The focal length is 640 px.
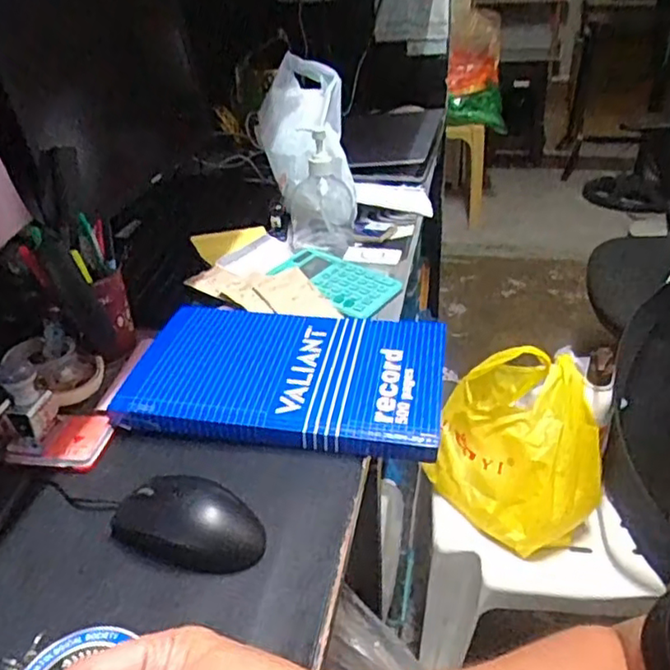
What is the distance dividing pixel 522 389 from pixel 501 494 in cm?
14.7

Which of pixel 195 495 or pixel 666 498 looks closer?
pixel 195 495

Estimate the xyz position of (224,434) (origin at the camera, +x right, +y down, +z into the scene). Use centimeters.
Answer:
(-9.5, 8.5, 54.4)

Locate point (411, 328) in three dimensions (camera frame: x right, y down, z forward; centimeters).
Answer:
(7.7, -0.6, 64.0)

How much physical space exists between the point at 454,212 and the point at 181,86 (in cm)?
139.7

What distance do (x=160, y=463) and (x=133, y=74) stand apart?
29.53 inches

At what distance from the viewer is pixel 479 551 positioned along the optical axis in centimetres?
77.0

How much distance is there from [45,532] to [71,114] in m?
0.815

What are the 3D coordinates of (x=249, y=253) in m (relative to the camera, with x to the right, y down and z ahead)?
(-0.113, -0.109, 0.843)

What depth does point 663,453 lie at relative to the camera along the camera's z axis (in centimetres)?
74.9

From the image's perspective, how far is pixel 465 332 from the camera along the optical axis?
1.977 m

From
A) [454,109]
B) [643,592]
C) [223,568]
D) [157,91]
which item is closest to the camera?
[223,568]

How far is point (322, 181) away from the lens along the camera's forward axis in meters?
0.829

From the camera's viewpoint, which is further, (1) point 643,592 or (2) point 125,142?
(2) point 125,142

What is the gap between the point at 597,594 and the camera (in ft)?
2.385

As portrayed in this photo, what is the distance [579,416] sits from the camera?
784mm

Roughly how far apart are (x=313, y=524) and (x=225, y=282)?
0.368 m

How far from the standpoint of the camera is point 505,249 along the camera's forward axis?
237.5cm

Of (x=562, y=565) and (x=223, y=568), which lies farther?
(x=562, y=565)

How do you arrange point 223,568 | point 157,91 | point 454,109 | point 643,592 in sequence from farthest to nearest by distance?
point 454,109
point 157,91
point 643,592
point 223,568

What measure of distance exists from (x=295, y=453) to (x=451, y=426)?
35.6cm

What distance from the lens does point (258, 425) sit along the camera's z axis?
535 mm

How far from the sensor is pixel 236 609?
1.342 feet
